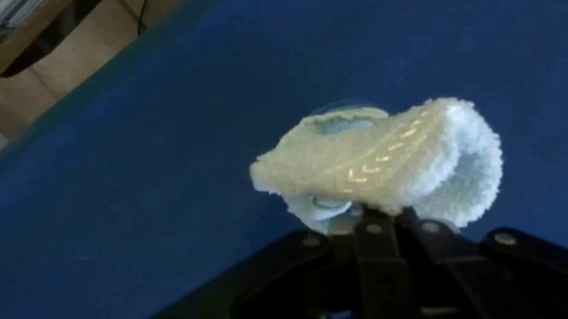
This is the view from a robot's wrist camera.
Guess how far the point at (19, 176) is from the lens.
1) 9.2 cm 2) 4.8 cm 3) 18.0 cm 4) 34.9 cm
4)

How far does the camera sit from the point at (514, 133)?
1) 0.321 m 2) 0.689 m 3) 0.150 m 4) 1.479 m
1)

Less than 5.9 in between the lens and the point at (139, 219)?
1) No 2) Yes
1)

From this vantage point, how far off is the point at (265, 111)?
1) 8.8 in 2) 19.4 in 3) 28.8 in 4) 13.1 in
4)

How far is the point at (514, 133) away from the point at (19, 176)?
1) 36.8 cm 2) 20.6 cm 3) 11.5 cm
1)

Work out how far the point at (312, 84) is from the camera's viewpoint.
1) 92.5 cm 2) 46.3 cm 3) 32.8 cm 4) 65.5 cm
3)

